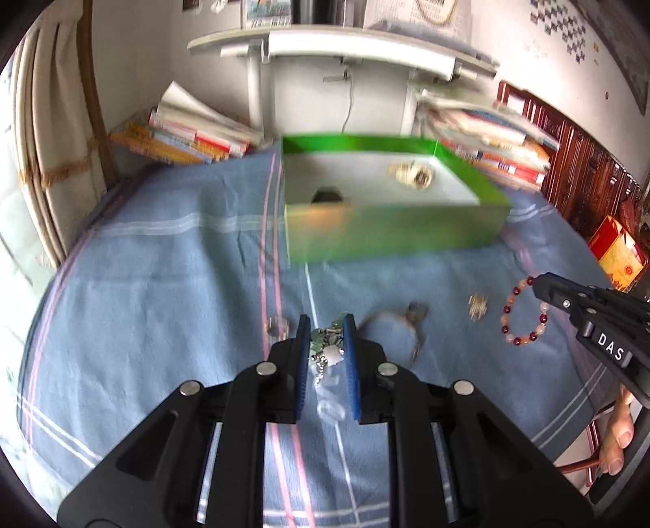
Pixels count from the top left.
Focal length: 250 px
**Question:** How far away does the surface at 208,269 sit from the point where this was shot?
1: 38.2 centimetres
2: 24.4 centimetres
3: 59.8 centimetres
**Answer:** 2

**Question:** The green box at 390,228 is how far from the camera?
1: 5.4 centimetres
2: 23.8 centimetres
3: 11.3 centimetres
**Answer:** 2

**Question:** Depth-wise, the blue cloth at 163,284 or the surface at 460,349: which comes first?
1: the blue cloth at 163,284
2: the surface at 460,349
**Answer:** 2

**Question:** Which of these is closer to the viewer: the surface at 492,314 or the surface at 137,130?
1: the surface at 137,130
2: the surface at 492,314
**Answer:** 2

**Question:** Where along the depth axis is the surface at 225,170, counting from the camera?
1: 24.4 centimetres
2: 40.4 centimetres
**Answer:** 2

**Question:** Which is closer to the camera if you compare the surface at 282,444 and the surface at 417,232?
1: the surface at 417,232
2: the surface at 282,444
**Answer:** 2

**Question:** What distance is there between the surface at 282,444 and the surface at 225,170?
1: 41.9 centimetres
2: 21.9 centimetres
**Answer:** 1

